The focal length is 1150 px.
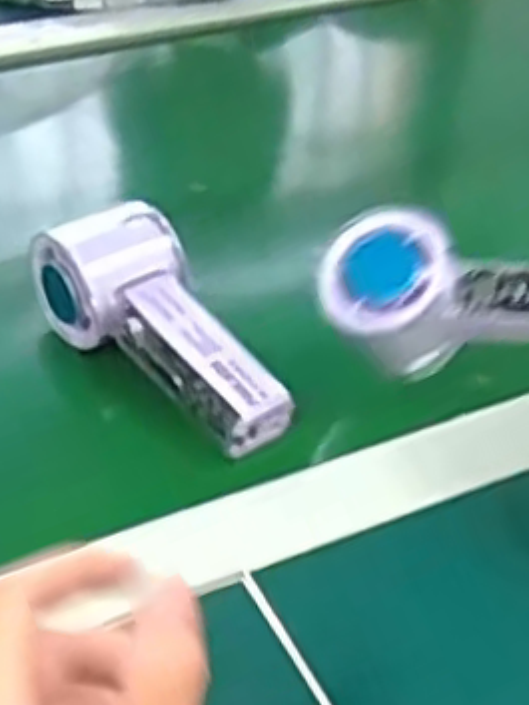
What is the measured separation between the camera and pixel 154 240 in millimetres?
573

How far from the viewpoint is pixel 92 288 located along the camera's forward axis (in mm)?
555

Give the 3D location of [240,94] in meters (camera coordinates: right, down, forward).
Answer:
(-0.028, -0.312, 1.468)

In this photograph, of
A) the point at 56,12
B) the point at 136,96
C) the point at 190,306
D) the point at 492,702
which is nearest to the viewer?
the point at 492,702

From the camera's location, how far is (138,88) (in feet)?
4.723

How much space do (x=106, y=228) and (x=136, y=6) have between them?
344 mm

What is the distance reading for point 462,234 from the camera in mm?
2810

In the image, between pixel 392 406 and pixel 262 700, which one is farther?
pixel 392 406

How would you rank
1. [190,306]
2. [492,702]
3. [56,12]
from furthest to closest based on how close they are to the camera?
[56,12] > [190,306] > [492,702]

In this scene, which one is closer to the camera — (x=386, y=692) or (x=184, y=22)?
(x=386, y=692)

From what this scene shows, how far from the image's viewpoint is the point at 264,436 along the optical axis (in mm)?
533

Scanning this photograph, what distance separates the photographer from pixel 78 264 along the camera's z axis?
551mm

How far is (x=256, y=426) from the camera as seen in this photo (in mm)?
529

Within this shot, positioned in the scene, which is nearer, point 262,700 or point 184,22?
point 262,700

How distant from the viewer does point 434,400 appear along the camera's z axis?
0.609m

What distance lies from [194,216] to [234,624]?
42.65 inches

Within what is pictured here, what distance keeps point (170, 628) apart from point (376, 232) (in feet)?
0.820

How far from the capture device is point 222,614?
1.519 ft

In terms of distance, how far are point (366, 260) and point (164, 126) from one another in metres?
0.999

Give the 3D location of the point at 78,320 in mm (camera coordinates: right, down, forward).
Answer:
(-90, -14, 568)

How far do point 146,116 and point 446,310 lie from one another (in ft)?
3.307

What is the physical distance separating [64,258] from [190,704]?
303 mm

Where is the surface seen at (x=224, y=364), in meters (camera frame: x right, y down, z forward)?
(-0.018, 0.006, 0.535)
